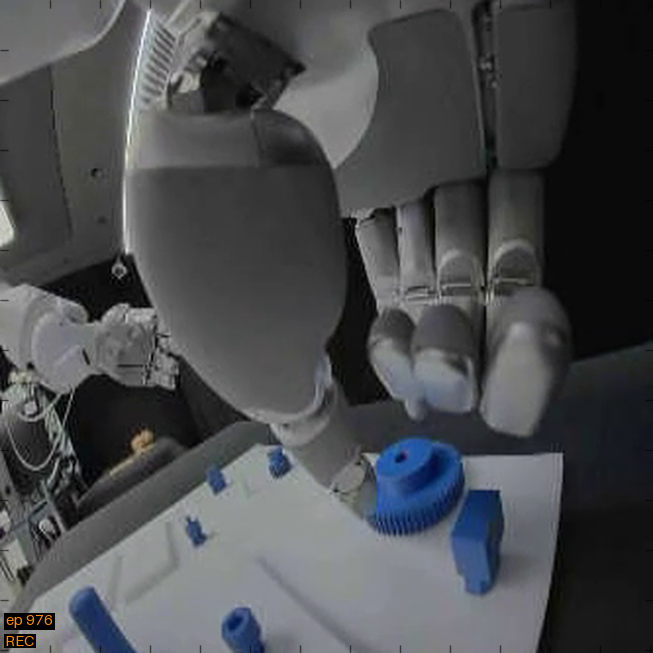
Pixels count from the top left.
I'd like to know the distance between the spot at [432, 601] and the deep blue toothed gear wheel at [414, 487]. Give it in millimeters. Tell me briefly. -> 50 millimetres
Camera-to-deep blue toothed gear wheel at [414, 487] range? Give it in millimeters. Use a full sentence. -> The camera is 117 millimetres from the deep blue toothed gear wheel at [414, 487].
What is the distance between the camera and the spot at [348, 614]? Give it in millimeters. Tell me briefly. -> 80 millimetres or so.
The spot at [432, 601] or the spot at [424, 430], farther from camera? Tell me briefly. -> The spot at [424, 430] is further away.
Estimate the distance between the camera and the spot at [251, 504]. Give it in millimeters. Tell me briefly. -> Looks like 210 millimetres.
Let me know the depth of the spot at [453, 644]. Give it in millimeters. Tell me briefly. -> I'd estimate 52 millimetres.
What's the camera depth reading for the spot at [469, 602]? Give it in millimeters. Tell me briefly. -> Depth: 62 millimetres.
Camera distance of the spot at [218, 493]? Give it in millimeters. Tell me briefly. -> Approximately 268 millimetres.
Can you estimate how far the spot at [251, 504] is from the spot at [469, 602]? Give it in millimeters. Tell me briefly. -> Around 195 millimetres, point to point.
